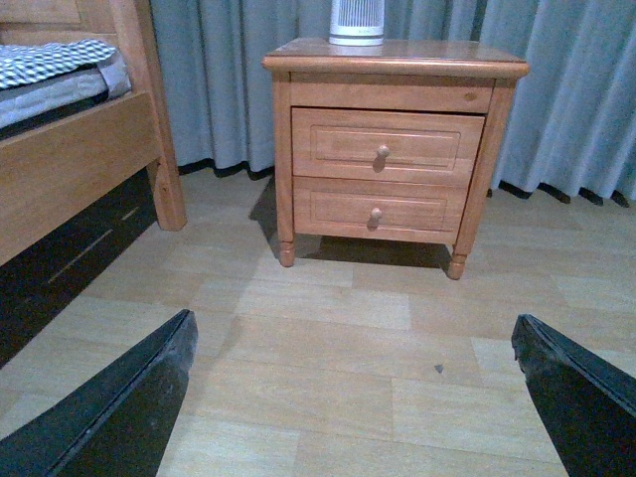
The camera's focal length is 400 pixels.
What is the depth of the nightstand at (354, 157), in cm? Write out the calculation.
True size ≈ 42.6 cm
Edge pixels: (275, 156), (495, 161)
Apparent size = √((495 - 275)² + (161 - 156)²) = 220 px
Depth = focal length × true size / apparent size = 400 × 42.6 / 220 = 77.5 cm
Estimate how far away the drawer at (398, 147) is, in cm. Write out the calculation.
True size ≈ 35.5 cm
Edge pixels: (292, 142), (476, 151)
Apparent size = √((476 - 292)² + (151 - 142)²) = 184 px
Depth = focal length × true size / apparent size = 400 × 35.5 / 184 = 77.2 cm
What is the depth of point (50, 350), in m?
0.77
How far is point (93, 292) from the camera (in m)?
0.93
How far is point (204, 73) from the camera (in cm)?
115.9
